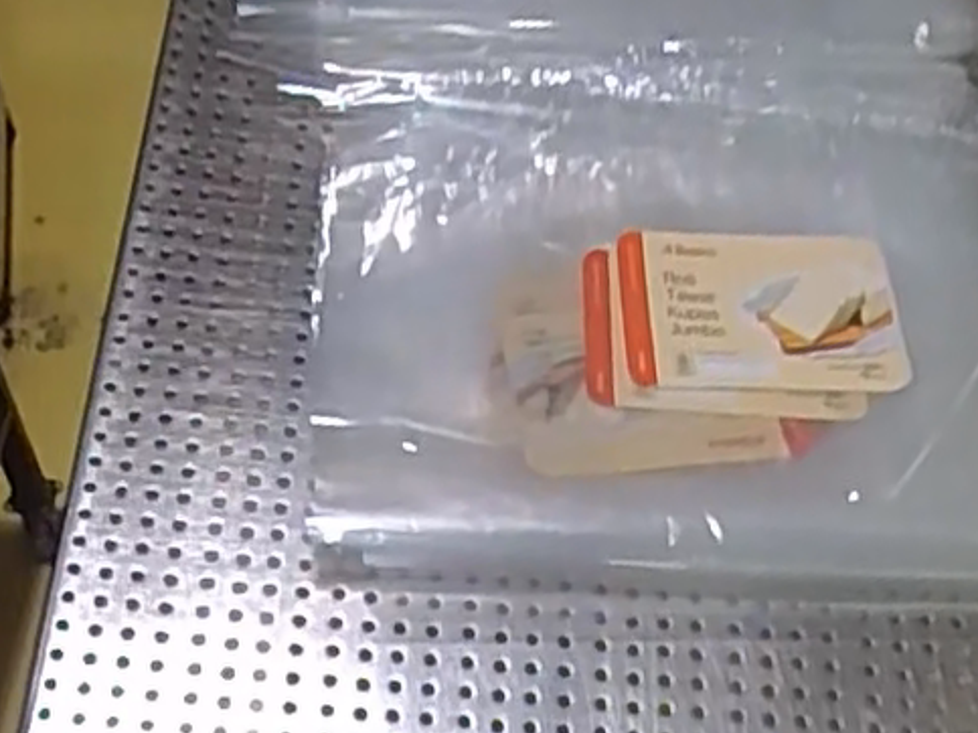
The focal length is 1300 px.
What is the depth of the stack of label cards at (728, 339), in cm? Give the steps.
Opposite edges: (494, 366), (903, 329)
Physical span ≈ 19.0 cm
Apparent span = √((903 − 494)² + (366 − 329)²) = 411 px
Depth = focal length × physical span / apparent span = 1300 × 19.0 / 411 = 60.1 cm
